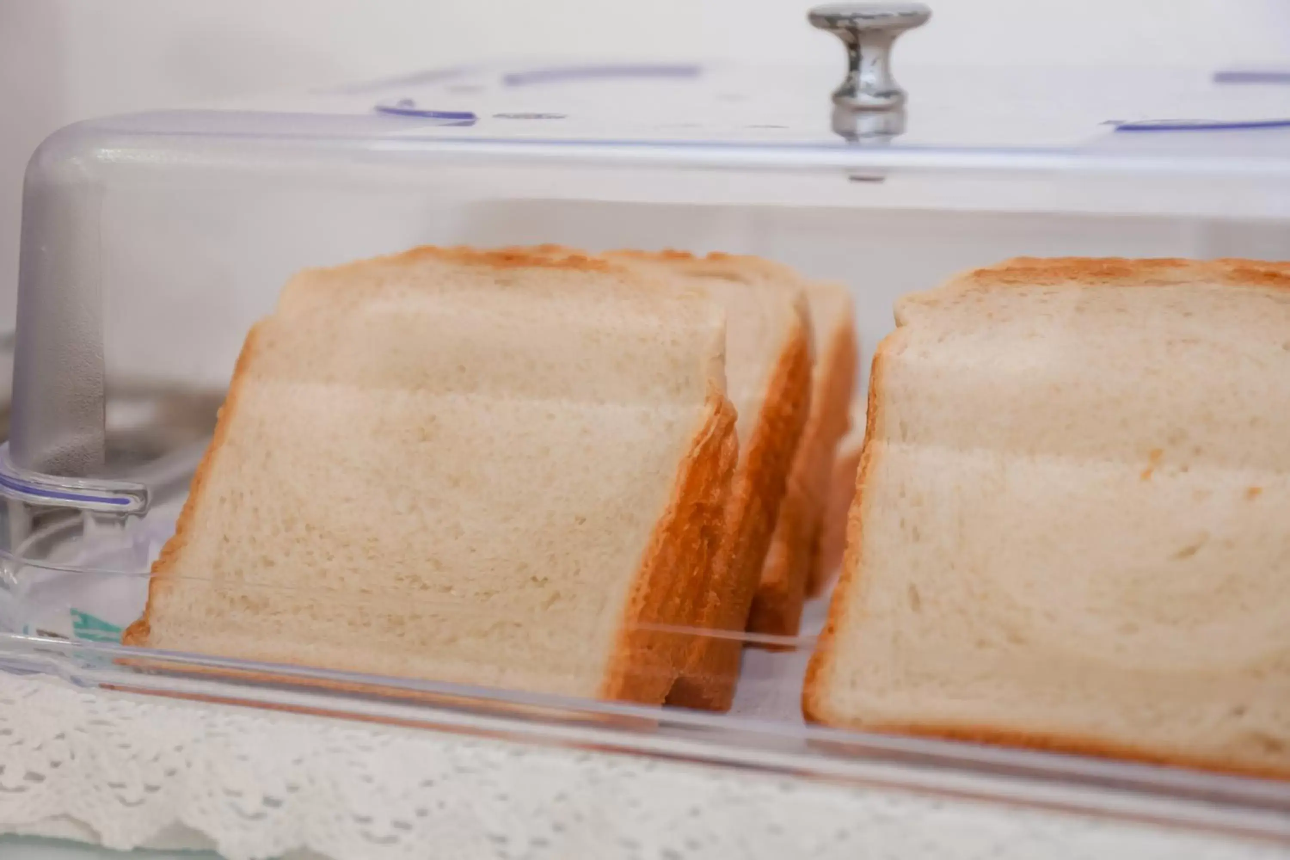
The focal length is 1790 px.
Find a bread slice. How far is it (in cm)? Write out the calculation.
Location: (461, 480)
Edges: (167, 547), (729, 418)
Span in pixels = sqrt((729 - 167)^2 + (547 - 418)^2) = 577 px
Actual span ≈ 11.5 cm
Distance = focal length * actual span / span in pixels = 1790 * 11.5 / 577 = 35.7 cm
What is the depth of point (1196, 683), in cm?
30.9
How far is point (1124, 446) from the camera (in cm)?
33.0
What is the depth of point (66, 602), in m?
0.362
